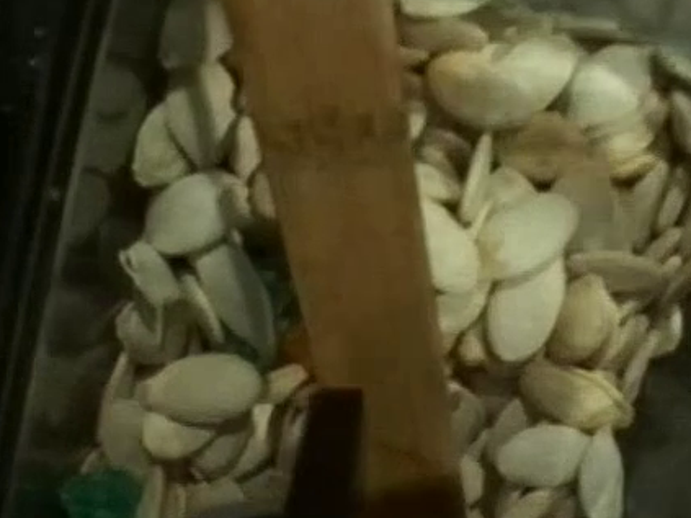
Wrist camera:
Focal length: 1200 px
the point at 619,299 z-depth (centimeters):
22
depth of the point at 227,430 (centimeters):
21
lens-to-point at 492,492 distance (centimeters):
23
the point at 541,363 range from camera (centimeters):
22
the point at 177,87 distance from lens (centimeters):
20
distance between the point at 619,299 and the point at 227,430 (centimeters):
8
